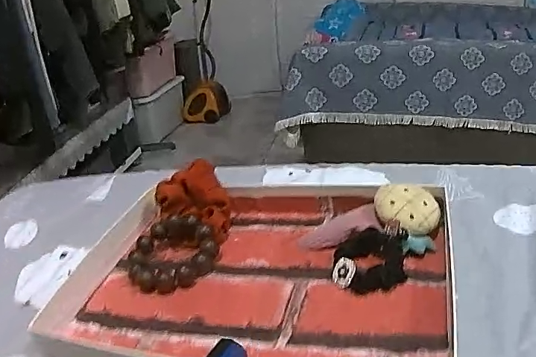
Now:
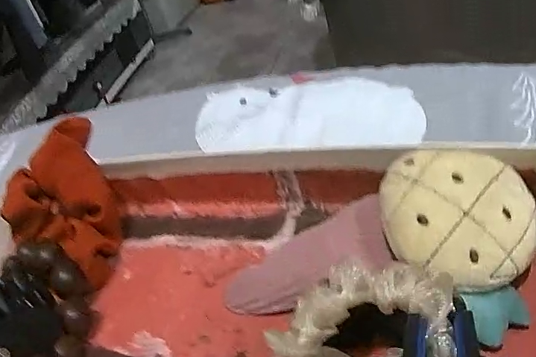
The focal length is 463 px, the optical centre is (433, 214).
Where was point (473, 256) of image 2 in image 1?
[411, 217]
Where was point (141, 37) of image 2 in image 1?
[131, 144]
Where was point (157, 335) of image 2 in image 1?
[260, 258]
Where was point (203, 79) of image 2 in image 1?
hidden
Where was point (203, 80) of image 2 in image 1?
hidden
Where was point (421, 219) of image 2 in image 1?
[392, 202]
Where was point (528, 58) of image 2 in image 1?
hidden
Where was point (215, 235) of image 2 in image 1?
[286, 225]
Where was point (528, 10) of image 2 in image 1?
[471, 147]
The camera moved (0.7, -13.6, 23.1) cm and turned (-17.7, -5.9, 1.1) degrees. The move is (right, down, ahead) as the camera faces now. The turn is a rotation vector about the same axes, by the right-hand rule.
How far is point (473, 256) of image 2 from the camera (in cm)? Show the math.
Match in image 1: (411, 217)
Lens distortion: small
Corrected for the turn = (411, 217) rotated by (17.7, 5.9, -1.1) degrees = (458, 69)
Disparity in y = 69 - 256 = -187 px
Pixels from centre = 69 - 214 = -145 px
Depth = (focal length * move down - pixels from centre * move ahead) / disparity = (463 * (-13.6) - (-145) * 23.1) / (-187) = (-6296.8 - (-3349.5)) / (-187) = -2947.3 / (-187) = 15.8 cm
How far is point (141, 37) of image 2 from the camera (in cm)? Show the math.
Match in image 1: (131, 144)
Lens distortion: too large to triangulate
Estimated depth ~ 201.0 cm
